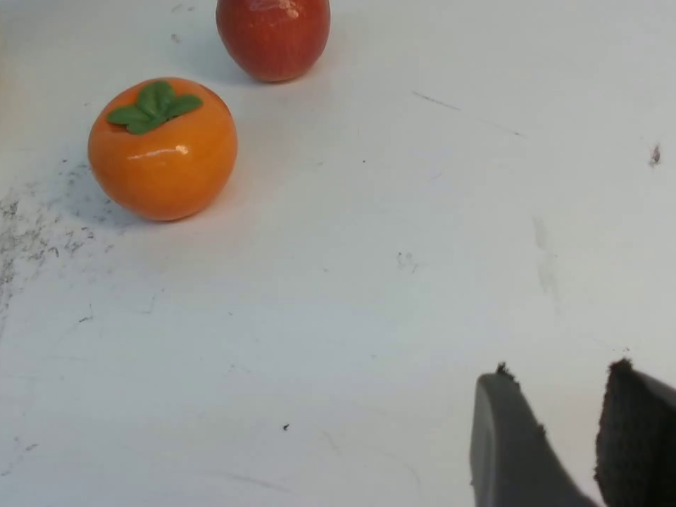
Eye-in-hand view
What's the depth of point [286, 317] in this frame?
A) 17.8 inches
B) 11.8 inches
C) 7.9 inches
D) 26.8 inches
B
Is distance camera to point [277, 278] smaller than 20 inches?
A) Yes
B) No
A
how far away is point [199, 39] from the camera in this shot
A) 50.4 inches
B) 77.3 inches
C) 32.9 inches
D) 21.5 inches
D
whats closer to the camera point [52, 344] or point [42, 452]
A) point [52, 344]
B) point [42, 452]
B
